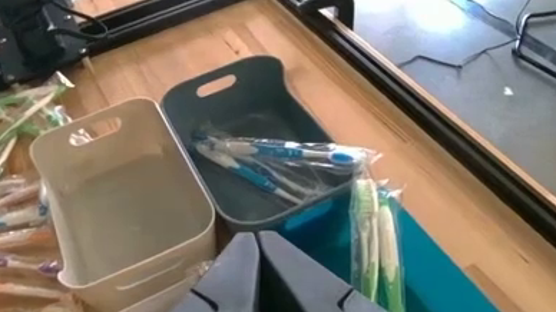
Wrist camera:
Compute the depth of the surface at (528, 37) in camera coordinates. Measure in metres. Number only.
1.967
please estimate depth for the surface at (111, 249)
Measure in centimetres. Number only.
44.9
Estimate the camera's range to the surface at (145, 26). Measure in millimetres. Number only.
688
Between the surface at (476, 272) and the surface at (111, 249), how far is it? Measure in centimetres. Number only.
34.2
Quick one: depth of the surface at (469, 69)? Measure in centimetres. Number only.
189.1
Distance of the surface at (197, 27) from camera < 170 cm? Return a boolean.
true
